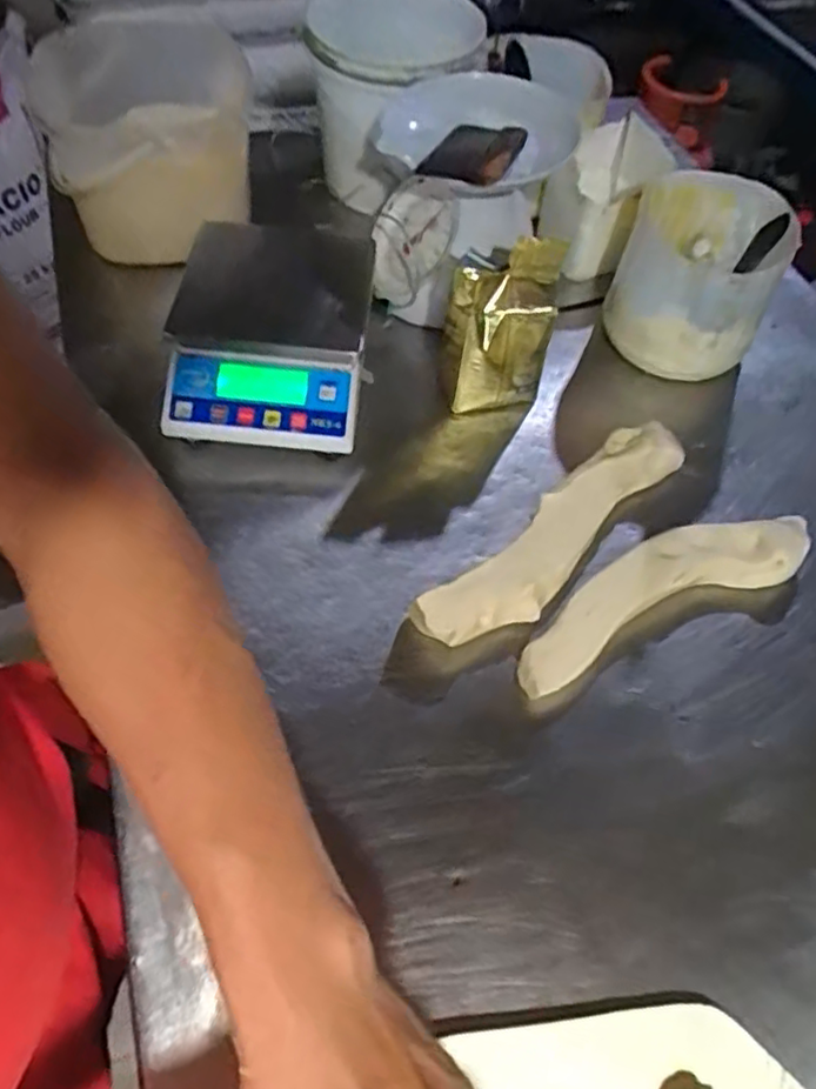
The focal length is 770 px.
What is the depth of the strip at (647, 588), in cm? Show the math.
Edge pixels: (518, 663), (806, 523)
Actual size ~ 27.3 cm
Size in the image = sqrt((806 - 518)**2 + (663 - 523)**2) = 320 px
Distance from the camera = focal length * actual size / size in the image = 770 * 27.3 / 320 = 65.7 cm
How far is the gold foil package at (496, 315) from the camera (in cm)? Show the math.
Edge pixels: (518, 240), (494, 410)
Actual size ~ 16.1 cm
Size in the image = sqrt((518 - 494)**2 + (410 - 240)**2) = 172 px
Distance from the camera = focal length * actual size / size in the image = 770 * 16.1 / 172 = 72.1 cm
